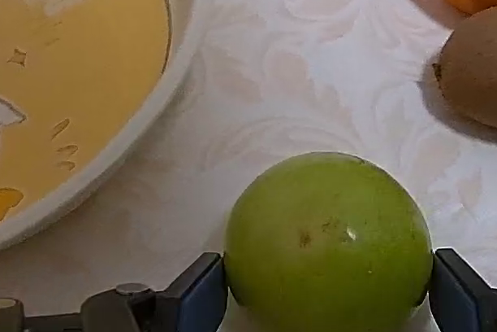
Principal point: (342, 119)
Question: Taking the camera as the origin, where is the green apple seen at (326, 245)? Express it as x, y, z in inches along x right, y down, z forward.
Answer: (0.0, 1.0, 5.1)

